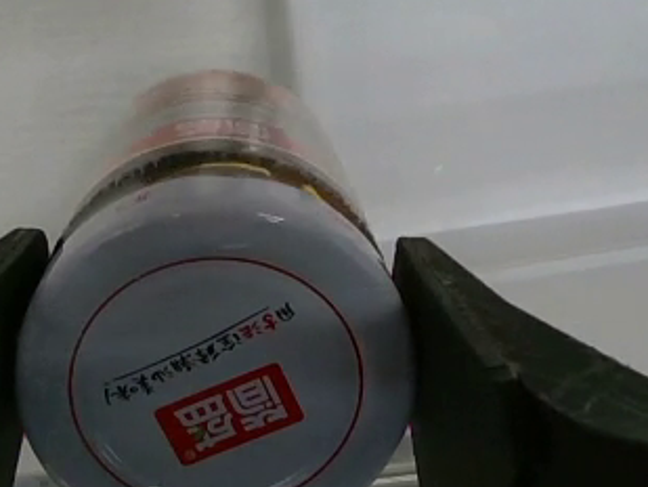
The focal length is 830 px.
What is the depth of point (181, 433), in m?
0.124
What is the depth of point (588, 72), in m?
0.286
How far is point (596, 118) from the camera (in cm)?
29.1
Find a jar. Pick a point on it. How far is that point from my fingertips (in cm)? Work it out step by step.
Where the fingertips would meet: at (220, 254), depth ≈ 14.9 cm
Jar: at (217, 374), depth ≈ 12.2 cm
Forward = object depth - fingertip depth = 12.2 - 14.9 = -2.7 cm
Right of the fingertips ≈ 0.0 cm
Down from the fingertips ≈ 1.5 cm
Straight-line distance = √(forward² + right² + down²) = √((-2.7)² + 0.0² + 1.5²) = 3.1 cm
